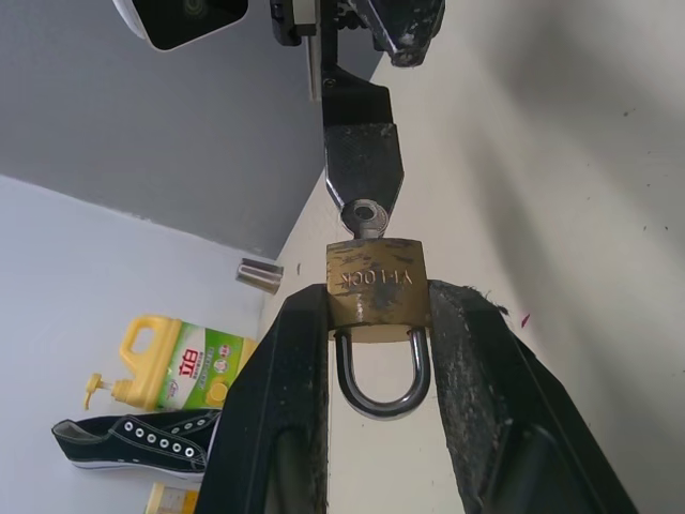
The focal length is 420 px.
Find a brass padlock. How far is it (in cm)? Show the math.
Location: (377, 281)
Opposite edges: (374, 238), (381, 341)
Apparent span = sqrt((381 - 374)^2 + (341 - 238)^2) = 103 px
Real span ≈ 2.5 cm
Distance from the camera = focal length * real span / apparent span = 420 * 2.5 / 103 = 10.2 cm
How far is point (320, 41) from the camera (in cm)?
14.4
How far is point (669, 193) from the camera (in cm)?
13.6
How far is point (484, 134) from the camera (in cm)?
25.6
